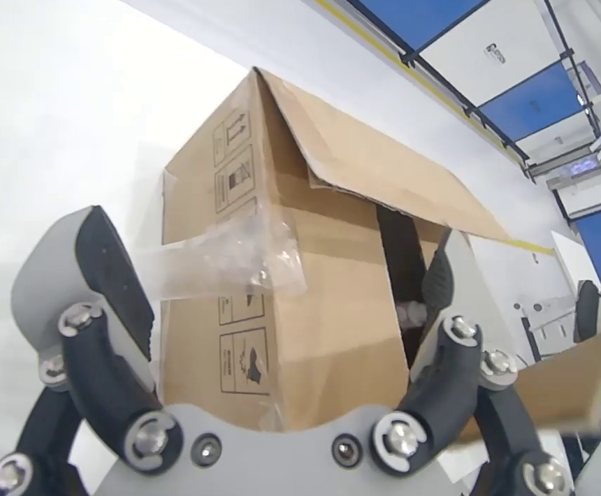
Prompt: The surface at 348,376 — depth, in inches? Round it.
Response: 8 inches

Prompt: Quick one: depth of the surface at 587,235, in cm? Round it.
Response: 524 centimetres

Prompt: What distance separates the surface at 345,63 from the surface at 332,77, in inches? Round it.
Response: 11 inches

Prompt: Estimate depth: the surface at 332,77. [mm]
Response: 2005 millimetres

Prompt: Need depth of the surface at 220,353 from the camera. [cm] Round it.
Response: 21 centimetres

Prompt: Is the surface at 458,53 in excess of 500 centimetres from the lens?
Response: no

